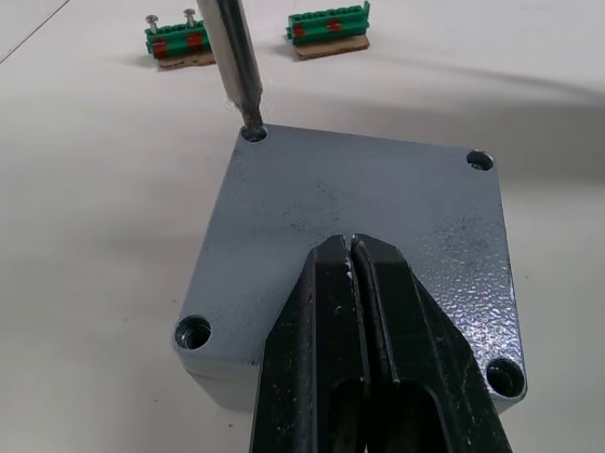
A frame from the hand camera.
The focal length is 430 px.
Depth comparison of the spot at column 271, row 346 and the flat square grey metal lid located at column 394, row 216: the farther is the flat square grey metal lid located at column 394, row 216.
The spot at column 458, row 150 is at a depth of 12.7 centimeters.
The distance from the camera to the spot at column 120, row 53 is 24.7 centimeters.
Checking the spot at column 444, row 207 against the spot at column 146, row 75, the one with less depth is the spot at column 444, row 207.
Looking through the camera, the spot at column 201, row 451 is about 13.2 centimeters away.
